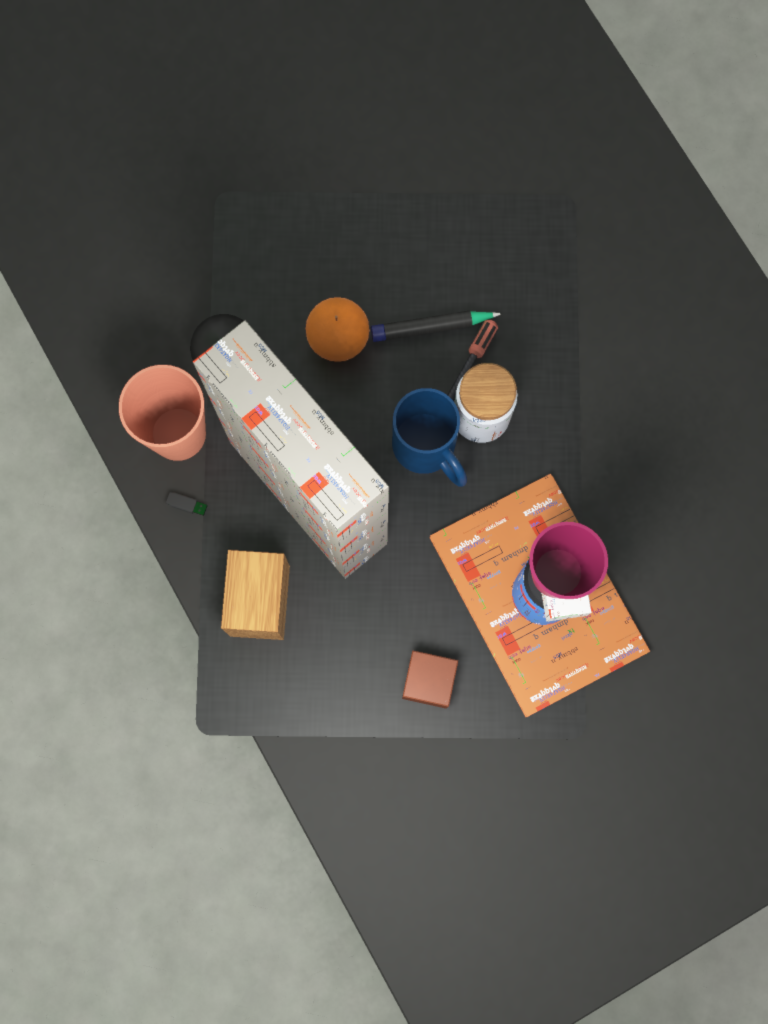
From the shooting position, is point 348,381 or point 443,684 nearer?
point 443,684

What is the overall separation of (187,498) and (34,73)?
0.54 meters

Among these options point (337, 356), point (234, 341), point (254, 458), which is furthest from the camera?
point (337, 356)

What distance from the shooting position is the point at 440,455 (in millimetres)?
1368

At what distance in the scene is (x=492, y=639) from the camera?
139.1 centimetres

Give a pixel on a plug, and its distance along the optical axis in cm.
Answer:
(186,503), 142.1 cm

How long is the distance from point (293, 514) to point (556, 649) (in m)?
0.31

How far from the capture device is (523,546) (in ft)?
4.62

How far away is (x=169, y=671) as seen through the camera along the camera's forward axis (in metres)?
2.31

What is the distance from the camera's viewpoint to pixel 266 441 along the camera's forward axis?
113.9 cm

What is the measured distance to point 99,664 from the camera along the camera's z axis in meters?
2.31

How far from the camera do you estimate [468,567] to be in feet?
4.61

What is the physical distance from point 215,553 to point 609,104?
68.4cm

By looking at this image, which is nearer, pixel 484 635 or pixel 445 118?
pixel 484 635

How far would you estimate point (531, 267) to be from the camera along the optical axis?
1.48 m

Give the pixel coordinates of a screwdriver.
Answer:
(476, 350)

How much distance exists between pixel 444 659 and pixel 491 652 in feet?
0.23

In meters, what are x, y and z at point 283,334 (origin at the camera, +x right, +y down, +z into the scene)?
(-0.111, -0.197, 1.467)

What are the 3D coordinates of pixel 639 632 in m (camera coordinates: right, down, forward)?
(0.269, 0.127, 1.393)
